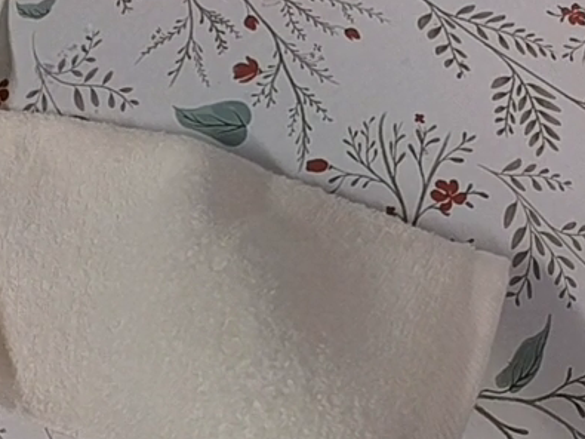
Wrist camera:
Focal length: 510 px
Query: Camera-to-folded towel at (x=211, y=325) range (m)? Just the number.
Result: 0.164
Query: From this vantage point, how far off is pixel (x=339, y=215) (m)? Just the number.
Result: 0.176
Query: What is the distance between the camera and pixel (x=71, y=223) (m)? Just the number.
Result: 0.186
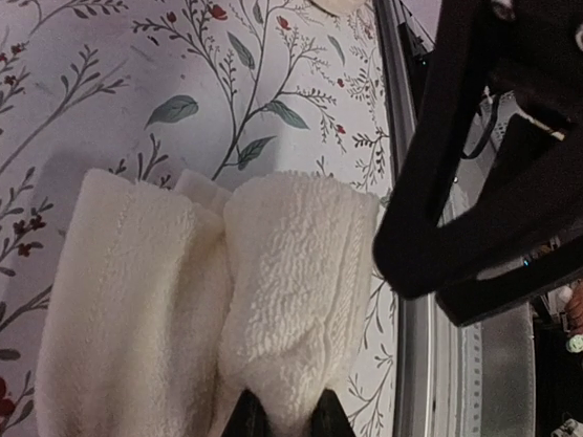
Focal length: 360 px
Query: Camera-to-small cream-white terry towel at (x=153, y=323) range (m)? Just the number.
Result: 0.076
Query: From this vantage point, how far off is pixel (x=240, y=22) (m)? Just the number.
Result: 0.173
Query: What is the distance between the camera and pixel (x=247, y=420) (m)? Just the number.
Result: 0.069
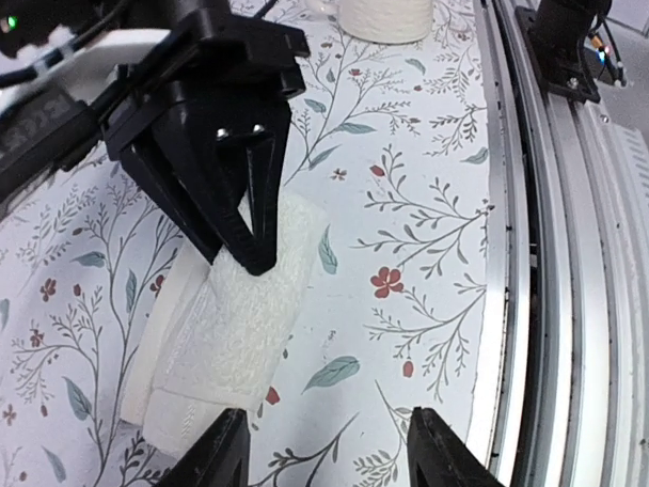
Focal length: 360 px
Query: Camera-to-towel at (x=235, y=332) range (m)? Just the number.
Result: 0.142
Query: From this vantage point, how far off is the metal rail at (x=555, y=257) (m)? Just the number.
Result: 0.199
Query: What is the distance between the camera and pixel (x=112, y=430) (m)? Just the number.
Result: 0.159
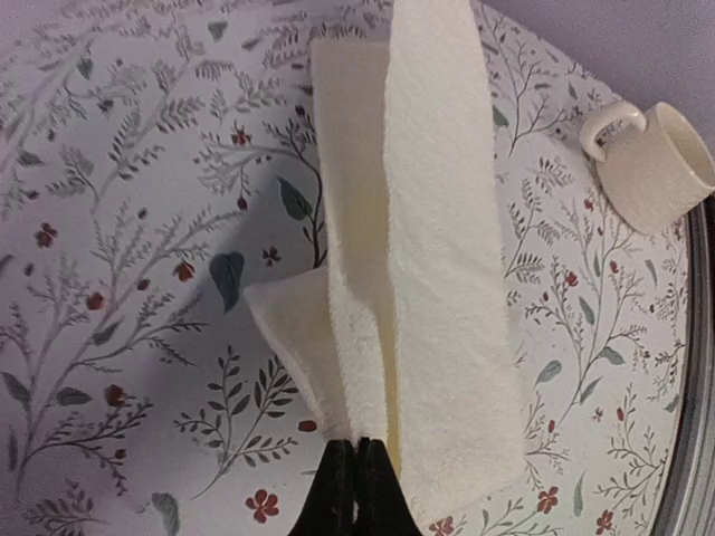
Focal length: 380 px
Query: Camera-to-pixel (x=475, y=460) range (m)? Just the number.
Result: 0.172
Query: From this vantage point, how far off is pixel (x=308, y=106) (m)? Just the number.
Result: 0.254
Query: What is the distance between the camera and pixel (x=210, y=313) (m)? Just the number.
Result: 0.189
